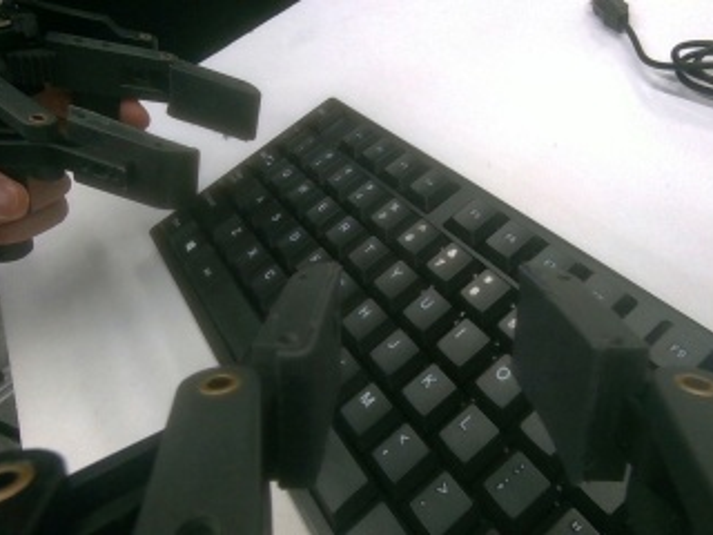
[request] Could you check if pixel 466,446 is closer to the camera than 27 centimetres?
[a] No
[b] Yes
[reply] b
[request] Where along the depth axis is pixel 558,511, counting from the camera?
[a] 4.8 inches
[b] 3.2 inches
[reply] a
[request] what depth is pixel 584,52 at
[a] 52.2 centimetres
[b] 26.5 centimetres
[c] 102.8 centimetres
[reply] b
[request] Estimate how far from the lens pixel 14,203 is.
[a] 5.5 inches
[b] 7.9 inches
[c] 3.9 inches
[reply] b
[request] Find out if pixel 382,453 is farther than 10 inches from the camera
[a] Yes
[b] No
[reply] b
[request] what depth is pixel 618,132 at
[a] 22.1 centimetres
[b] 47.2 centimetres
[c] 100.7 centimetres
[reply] a
